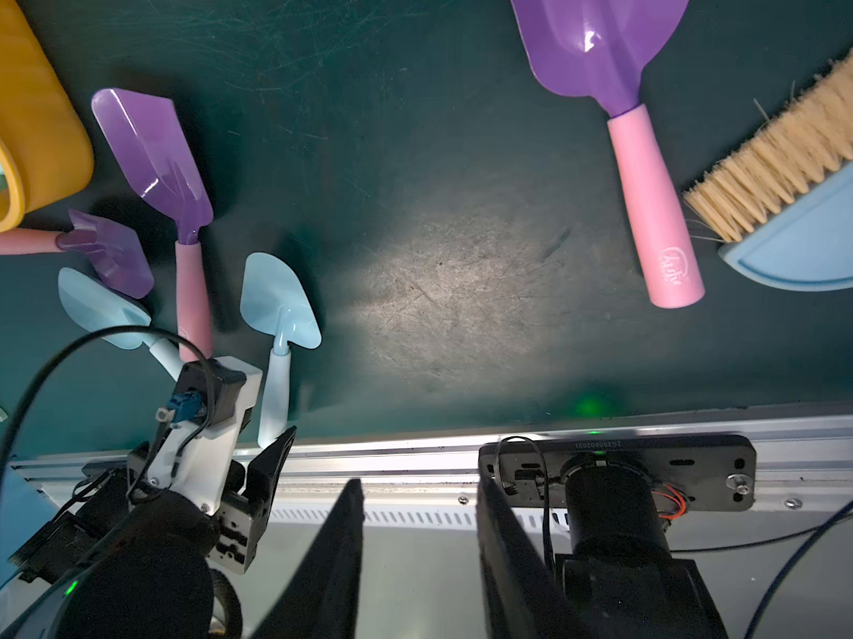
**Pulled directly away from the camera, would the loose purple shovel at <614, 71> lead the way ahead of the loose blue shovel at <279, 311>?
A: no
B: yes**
A

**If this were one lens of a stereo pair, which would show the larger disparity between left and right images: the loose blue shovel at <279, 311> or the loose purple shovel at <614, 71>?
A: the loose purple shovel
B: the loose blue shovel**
A

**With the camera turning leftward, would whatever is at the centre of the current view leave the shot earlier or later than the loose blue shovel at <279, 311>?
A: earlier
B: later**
A

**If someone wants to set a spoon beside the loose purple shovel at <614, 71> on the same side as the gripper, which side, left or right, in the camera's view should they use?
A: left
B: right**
A

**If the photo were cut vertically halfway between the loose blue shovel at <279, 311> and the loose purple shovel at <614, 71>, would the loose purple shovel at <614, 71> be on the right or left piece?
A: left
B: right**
B

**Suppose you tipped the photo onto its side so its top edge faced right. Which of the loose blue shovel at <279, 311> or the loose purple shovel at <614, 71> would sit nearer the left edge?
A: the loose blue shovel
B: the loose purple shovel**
A

